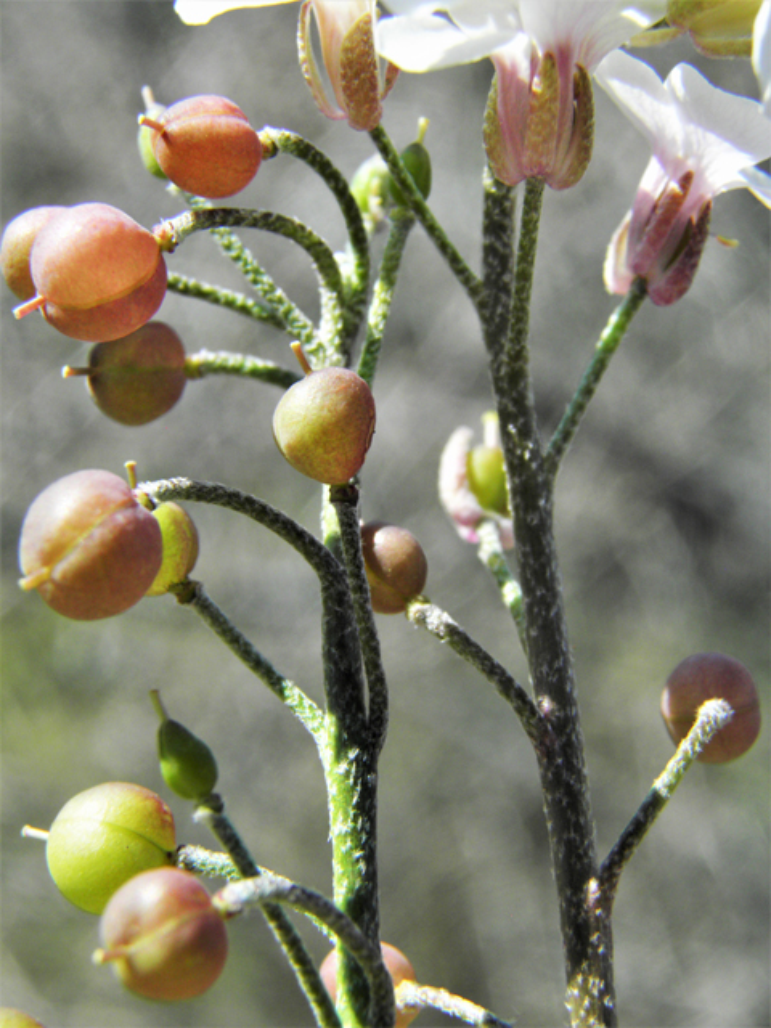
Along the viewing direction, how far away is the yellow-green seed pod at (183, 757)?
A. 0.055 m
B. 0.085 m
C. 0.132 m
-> A
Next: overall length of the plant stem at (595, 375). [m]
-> 0.010 m.
